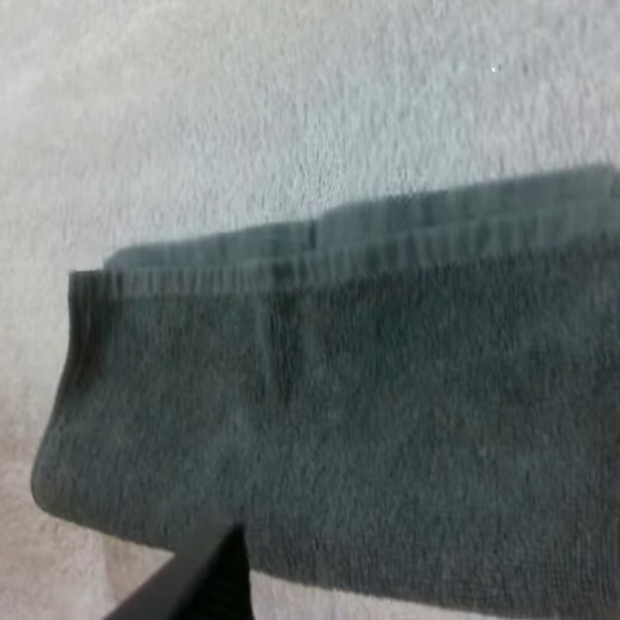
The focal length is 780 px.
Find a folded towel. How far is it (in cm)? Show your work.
Location: (362, 389)
Edges: (337, 588), (338, 208)
Size in pixels = sqrt((338 - 337)**2 + (588 - 208)**2) = 380 px
Real size ~ 14.6 cm
Distance from the camera = focal length * real size / size in pixels = 780 * 14.6 / 380 = 30.0 cm
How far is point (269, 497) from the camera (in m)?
0.311
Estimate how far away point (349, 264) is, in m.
0.303
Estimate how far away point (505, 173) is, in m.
0.277
